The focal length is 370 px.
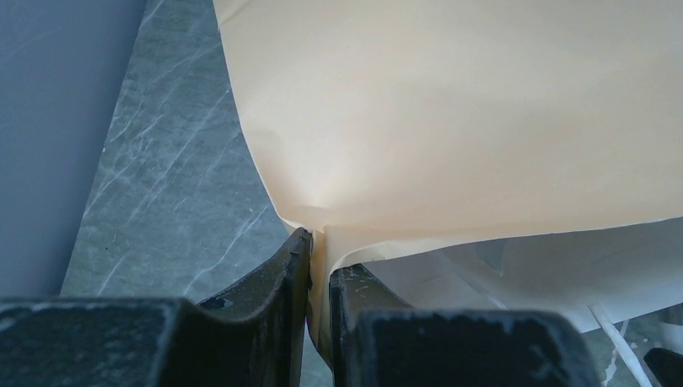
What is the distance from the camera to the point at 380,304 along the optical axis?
0.073 meters

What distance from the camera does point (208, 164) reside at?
355 millimetres

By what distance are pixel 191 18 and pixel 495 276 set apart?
1.217ft

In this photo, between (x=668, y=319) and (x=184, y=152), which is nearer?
(x=668, y=319)

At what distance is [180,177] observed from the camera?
0.361m

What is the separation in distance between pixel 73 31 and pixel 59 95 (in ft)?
0.204

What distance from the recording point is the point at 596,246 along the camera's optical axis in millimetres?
267

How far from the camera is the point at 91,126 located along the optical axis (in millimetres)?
377

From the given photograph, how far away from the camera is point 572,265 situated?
0.270 meters

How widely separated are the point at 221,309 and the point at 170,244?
1.081ft

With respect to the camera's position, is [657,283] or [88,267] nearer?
[657,283]

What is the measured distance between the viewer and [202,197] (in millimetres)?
355

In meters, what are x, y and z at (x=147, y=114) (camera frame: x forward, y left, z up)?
(0.372, 0.201, 0.082)

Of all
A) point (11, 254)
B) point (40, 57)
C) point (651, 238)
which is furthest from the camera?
point (11, 254)

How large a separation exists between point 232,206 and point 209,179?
0.119ft

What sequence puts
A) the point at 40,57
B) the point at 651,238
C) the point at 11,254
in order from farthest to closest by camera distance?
the point at 11,254
the point at 40,57
the point at 651,238

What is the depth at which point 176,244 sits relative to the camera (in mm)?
359

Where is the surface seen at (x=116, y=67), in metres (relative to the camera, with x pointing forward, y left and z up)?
(0.379, 0.239, 0.135)

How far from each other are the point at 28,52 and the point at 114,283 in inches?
9.02

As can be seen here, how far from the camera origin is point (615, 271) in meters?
0.268

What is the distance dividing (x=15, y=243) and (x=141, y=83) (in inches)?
7.88

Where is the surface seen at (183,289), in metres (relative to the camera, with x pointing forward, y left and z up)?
(0.355, 0.156, -0.095)
